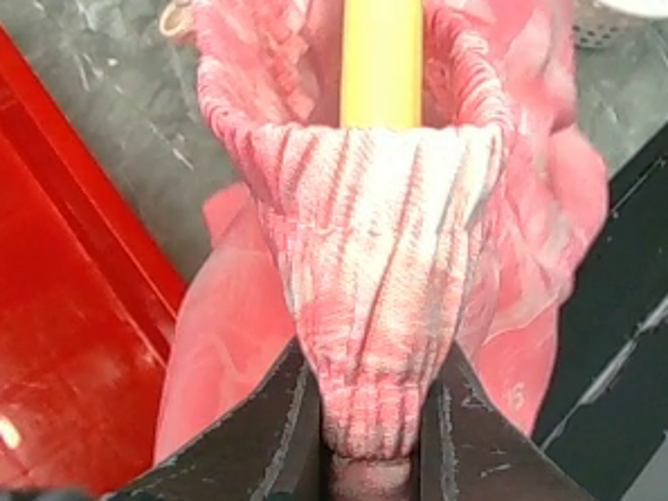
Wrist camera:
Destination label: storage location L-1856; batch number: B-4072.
Input: Quick one: depth of the spot at (624, 338)?
Output: 531 mm.
Input: What's the distance to the spot at (439, 88) from the camera position?
Output: 139 mm.
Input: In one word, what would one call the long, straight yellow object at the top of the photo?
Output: Rod
Input: distance from camera to the gathered waistband seen at (378, 237)?
Output: 103 mm.
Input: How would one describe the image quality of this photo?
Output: The image is somewhat soft and grainy, with some bright areas appearing washed out.
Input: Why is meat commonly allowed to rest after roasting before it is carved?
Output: Resting helps the meat retain more of its juices when it is carved.
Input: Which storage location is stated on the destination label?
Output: L-1856
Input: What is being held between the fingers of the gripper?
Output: Gathered pink and whitish fabric
Input: Where along the depth axis is the spot at (383, 201), counting from the camera?
Output: 102 mm.
